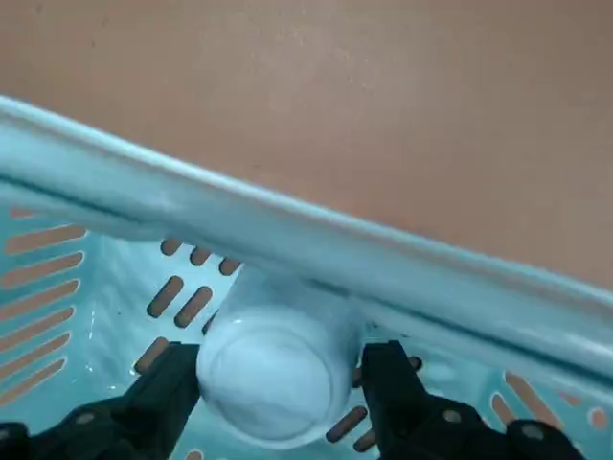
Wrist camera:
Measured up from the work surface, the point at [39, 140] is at 15.0 centimeters.
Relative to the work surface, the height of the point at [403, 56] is 0.0 centimeters.
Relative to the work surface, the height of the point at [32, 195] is 15.1 centimeters.
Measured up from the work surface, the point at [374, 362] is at 8.9 centimeters.
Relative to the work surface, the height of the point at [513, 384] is 2.7 centimeters.
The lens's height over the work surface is 20.1 centimeters.
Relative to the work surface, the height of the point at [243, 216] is 15.0 centimeters.
